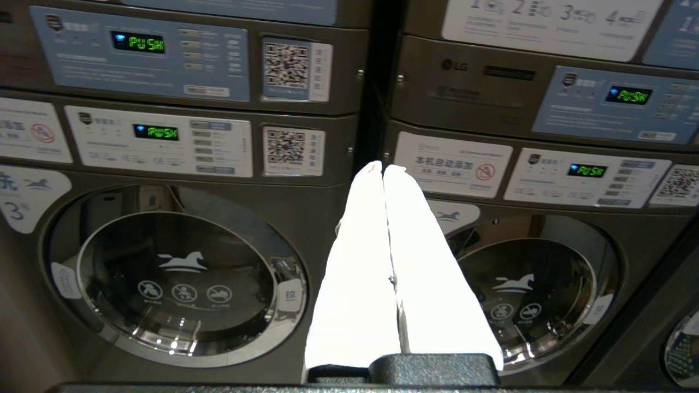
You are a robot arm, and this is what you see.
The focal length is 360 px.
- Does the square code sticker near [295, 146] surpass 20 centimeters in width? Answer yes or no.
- no
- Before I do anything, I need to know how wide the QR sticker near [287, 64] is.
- My estimate is 6.6 centimeters.
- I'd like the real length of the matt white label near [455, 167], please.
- I'd put the matt white label near [455, 167] at 19.5 centimeters.
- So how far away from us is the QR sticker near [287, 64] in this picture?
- That's 53.3 centimeters.
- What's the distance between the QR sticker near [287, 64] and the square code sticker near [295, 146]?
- Roughly 13.5 centimeters in a straight line.
